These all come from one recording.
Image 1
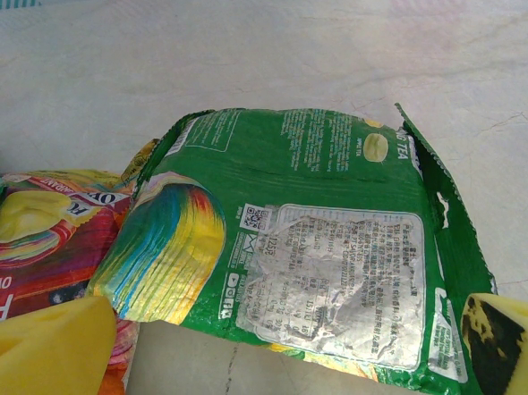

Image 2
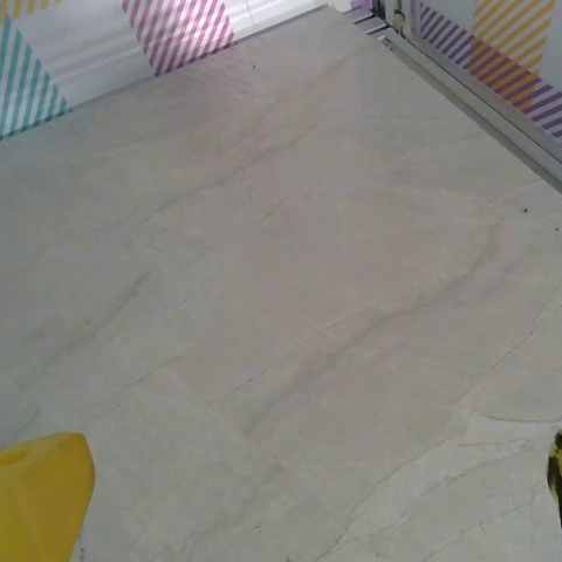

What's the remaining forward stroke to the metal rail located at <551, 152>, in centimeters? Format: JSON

{"answer_cm": 25.7}

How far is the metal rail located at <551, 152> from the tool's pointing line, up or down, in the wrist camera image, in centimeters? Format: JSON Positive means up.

{"up_cm": 1.3}

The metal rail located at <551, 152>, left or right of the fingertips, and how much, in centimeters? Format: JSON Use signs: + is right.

{"right_cm": 16.4}

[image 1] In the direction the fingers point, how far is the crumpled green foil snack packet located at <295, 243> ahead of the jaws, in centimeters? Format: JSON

{"answer_cm": 4.5}

